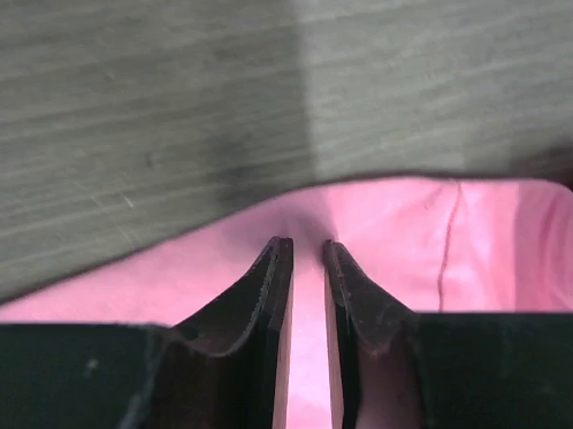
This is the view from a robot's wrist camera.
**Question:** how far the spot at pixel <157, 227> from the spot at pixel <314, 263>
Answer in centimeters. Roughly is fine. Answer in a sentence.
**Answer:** It comes to 5cm.

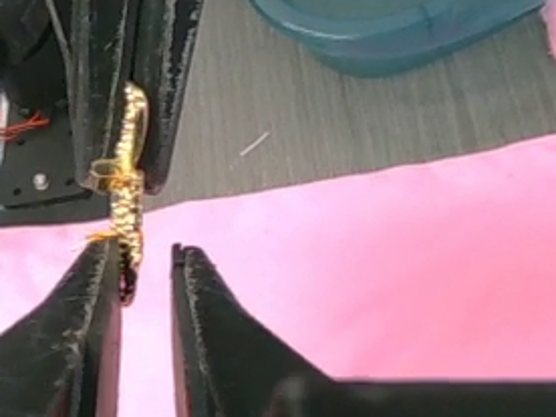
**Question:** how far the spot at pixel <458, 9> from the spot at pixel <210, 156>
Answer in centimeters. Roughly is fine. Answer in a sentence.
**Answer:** It comes to 18cm.

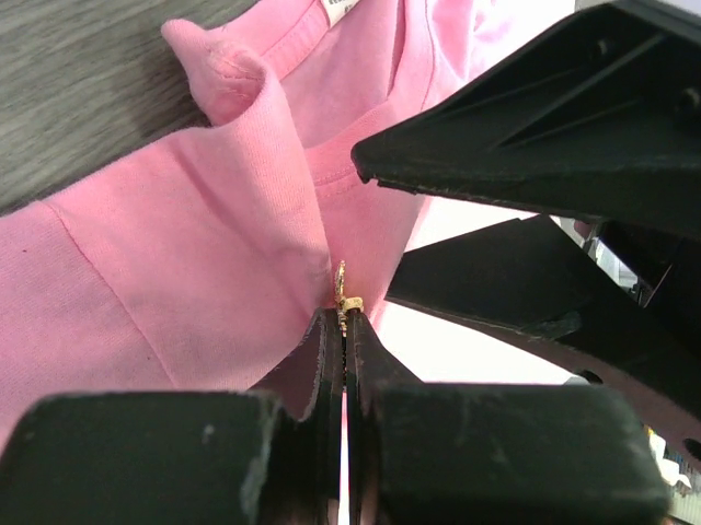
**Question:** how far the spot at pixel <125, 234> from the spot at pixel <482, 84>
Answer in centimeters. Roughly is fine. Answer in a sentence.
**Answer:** It comes to 11cm.

